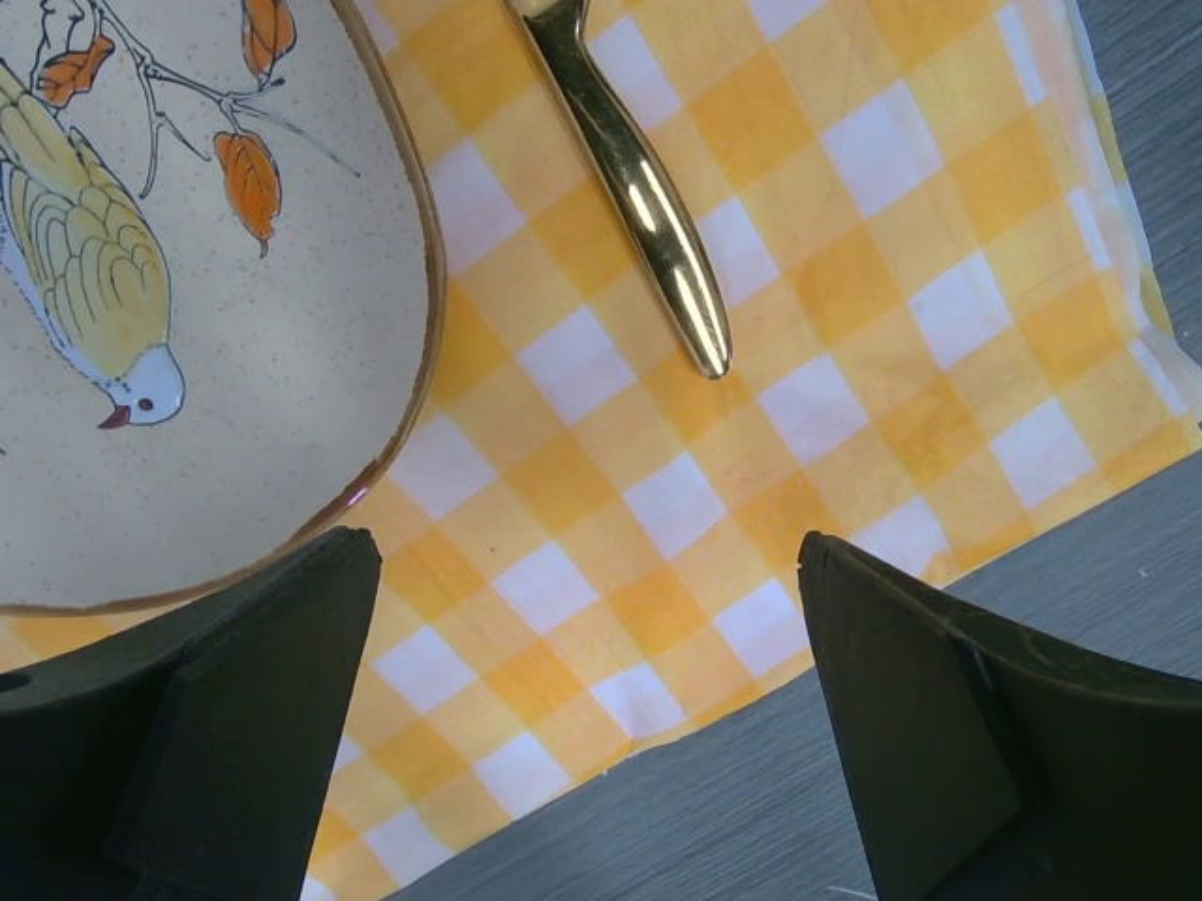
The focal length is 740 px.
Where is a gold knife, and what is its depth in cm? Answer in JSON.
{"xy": [645, 196], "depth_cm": 19.3}
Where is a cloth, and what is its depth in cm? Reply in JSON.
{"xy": [962, 370], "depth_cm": 21.7}
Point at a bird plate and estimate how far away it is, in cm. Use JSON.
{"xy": [222, 252], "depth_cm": 18.5}
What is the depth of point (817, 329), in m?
0.211
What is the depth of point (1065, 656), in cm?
8.4
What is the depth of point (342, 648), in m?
0.131
